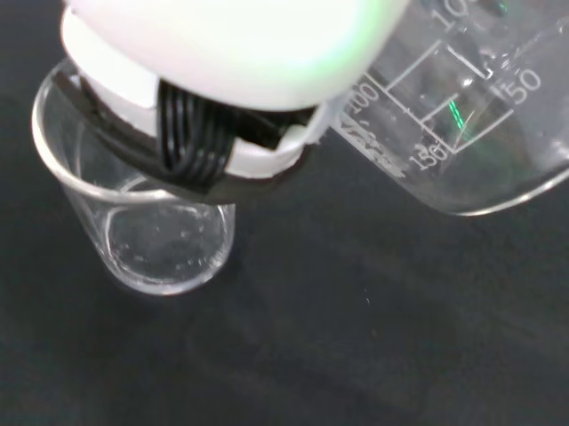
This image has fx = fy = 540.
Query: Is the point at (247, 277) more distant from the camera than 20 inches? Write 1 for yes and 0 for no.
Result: 0
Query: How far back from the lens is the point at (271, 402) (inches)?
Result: 9.5 inches
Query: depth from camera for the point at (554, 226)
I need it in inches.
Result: 11.8 inches
